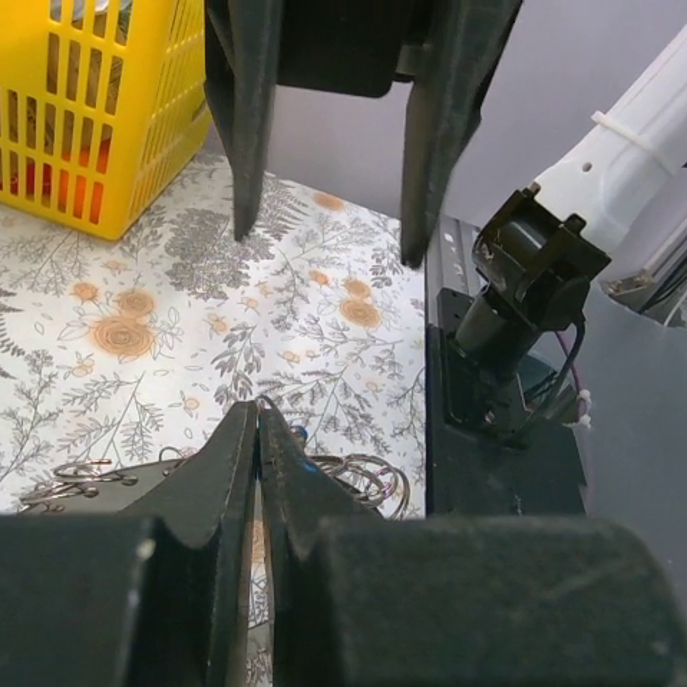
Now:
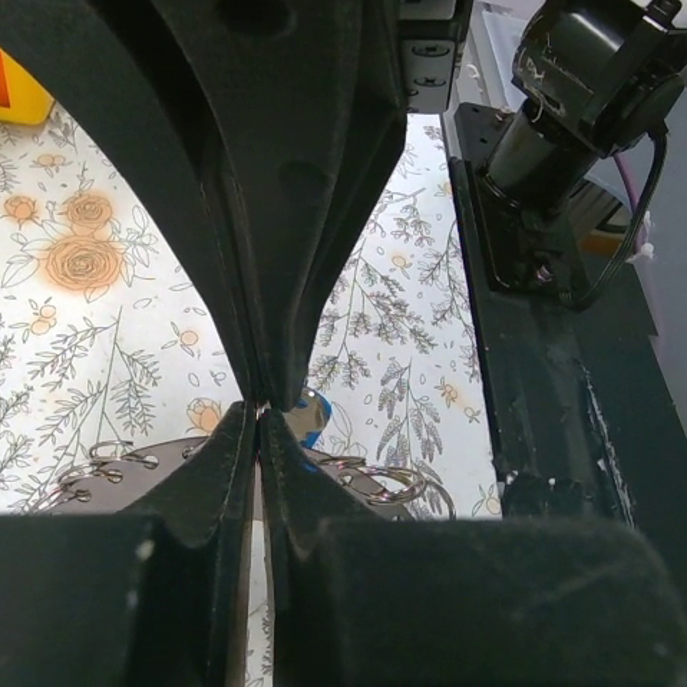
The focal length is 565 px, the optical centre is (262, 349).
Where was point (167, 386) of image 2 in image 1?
[166, 433]
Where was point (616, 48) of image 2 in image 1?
[540, 246]
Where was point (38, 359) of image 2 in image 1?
[71, 392]
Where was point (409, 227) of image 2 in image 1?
[385, 364]
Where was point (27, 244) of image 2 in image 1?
[84, 315]
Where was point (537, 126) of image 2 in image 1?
[491, 304]
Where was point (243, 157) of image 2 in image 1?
moved
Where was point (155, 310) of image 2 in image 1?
[170, 379]
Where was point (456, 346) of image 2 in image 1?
[408, 456]
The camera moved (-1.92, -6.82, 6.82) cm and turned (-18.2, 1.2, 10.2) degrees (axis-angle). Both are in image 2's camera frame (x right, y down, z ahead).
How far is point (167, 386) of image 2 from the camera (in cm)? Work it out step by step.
Same point in image 1: (166, 433)
Lens distortion: small
Without the rotation = (166, 433) rotated by (18.2, -1.2, -10.2) degrees = (154, 270)
Parallax in y = 270 − 386 = -116 px
Pixels from centre = 270 − 349 = -79 px
Depth = (focal length × move down − pixels from centre × move ahead) / parallax = (565 × (-6.82) − (-79) × 6.82) / (-116) = (-3853.3 − (-538.78)) / (-116) = -3314.52 / (-116) = 28.6 cm
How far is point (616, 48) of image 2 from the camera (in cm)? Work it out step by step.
Same point in image 1: (540, 246)
Lens distortion: small
Without the rotation = (540, 246) rotated by (18.2, -1.2, -10.2) degrees = (519, -11)
Parallax in x = 519 − 616 = -97 px
Pixels from centre = 519 − 262 = 257 px
Depth = (focal length × move right − pixels from centre × move ahead) / parallax = (565 × (-1.92) − 257 × 6.82) / (-97) = (-1084.8 − 1752.74) / (-97) = -2837.54 / (-97) = 29.3 cm
